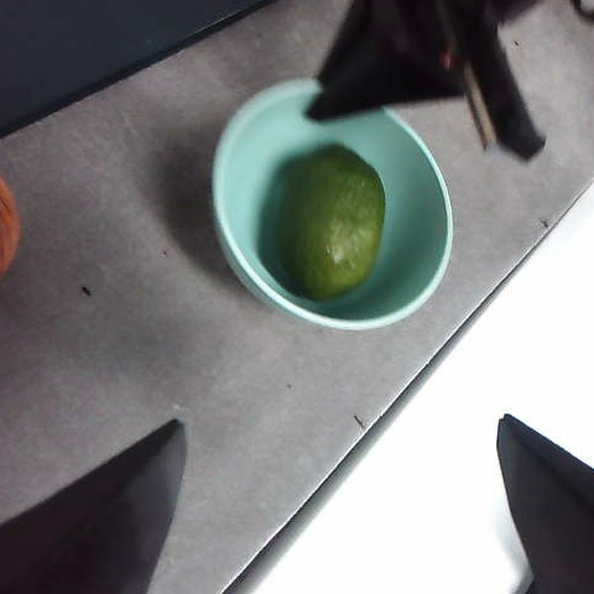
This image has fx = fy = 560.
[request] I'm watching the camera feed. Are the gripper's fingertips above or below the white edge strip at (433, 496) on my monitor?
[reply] above
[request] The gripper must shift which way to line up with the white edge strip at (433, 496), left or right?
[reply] right
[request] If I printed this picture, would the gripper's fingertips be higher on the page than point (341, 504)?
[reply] yes
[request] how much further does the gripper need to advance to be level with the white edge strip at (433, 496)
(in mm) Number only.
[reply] 160
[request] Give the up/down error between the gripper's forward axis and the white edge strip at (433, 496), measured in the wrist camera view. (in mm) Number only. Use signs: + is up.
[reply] -151
